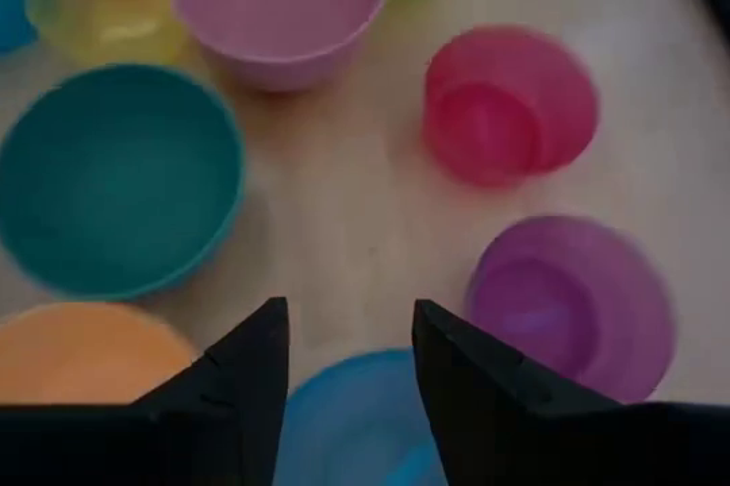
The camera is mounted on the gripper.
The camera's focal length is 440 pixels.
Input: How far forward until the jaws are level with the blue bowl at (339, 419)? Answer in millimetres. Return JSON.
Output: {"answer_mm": 119}
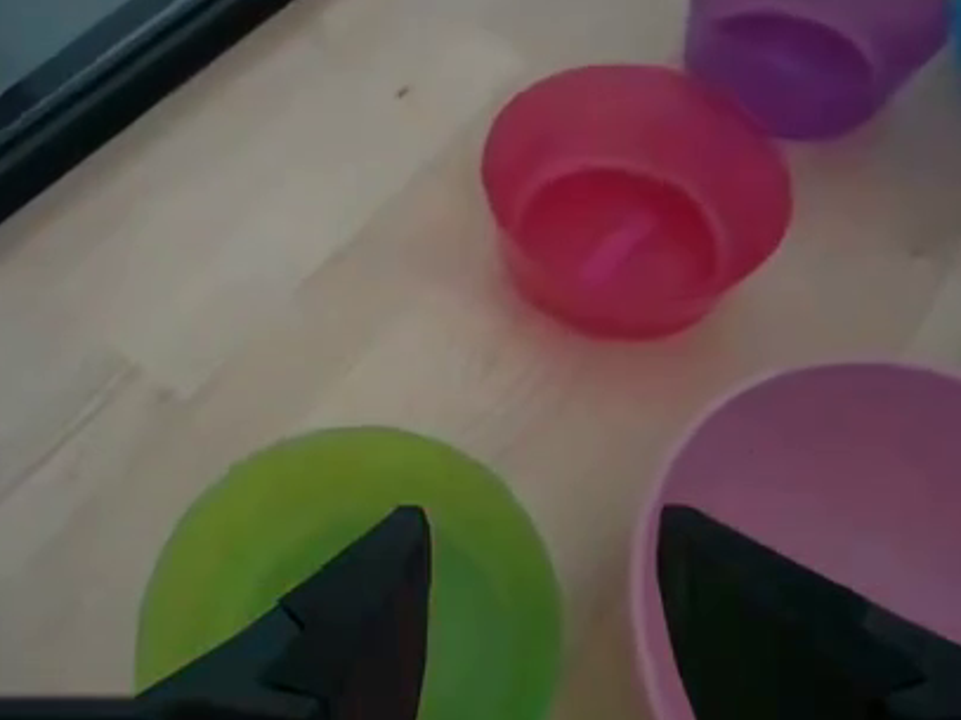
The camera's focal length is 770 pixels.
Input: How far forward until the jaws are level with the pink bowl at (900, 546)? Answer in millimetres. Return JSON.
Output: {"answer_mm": 135}
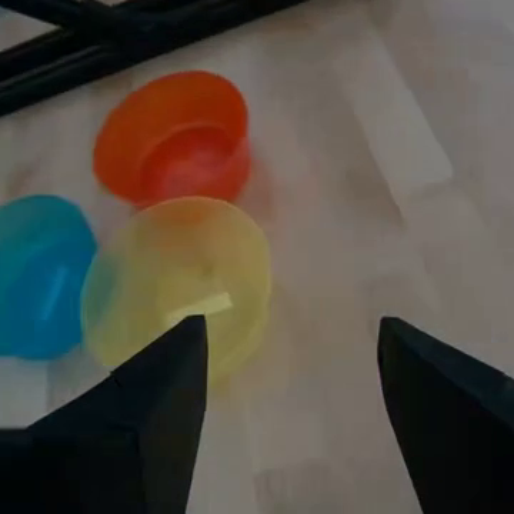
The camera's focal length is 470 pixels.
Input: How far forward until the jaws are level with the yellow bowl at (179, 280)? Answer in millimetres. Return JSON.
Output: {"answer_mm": 204}
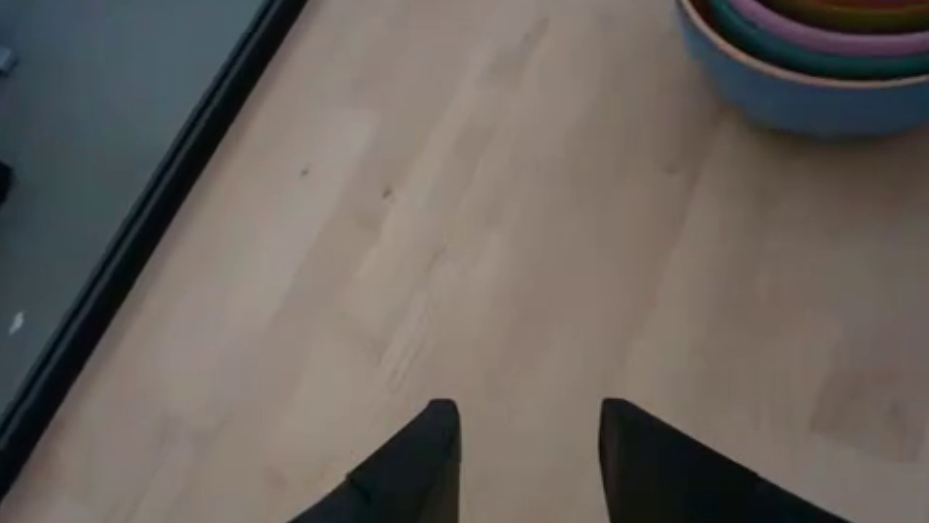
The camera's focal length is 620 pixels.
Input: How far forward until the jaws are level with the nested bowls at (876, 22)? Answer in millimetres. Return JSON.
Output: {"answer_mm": 181}
